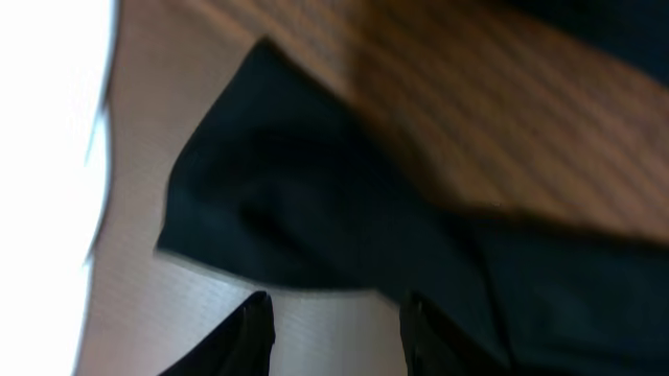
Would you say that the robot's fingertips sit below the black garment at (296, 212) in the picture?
Yes.
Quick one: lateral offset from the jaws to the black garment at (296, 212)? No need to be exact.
Best guess: 2 cm to the left.
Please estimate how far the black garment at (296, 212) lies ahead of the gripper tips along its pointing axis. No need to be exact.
8 cm in the pointing direction.
